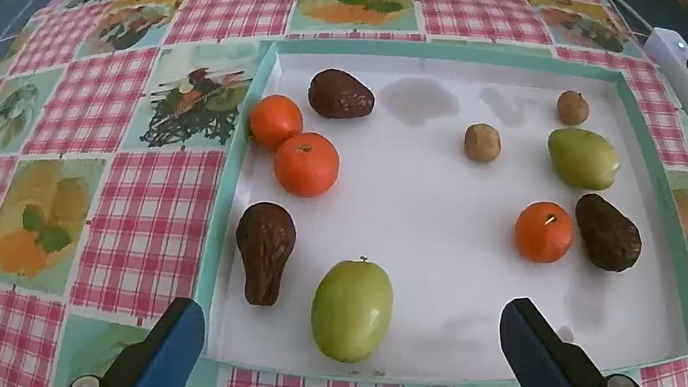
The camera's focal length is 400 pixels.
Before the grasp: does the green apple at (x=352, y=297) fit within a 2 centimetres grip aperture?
No
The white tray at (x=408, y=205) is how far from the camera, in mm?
Approximately 242 millimetres.
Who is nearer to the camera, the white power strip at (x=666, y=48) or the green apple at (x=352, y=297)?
It looks like the green apple is nearer.
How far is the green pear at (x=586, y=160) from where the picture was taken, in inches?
Maybe 8.7 inches.
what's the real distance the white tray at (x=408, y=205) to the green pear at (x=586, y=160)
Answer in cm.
It comes to 11.9 centimetres.
